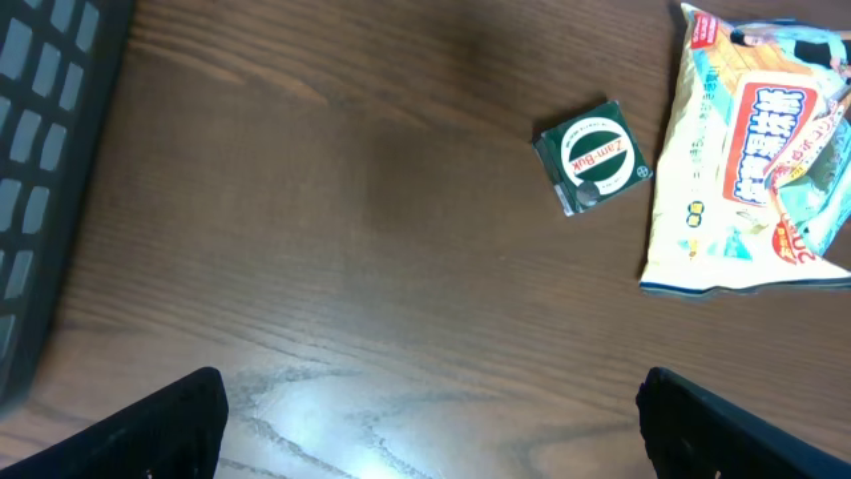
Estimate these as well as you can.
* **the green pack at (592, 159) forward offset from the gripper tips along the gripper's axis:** 228 mm
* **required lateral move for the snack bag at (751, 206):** right
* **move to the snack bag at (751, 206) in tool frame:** 224 mm to the right, 37 mm down, 206 mm forward
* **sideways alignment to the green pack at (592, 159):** 116 mm to the right
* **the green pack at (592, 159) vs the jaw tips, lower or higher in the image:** higher
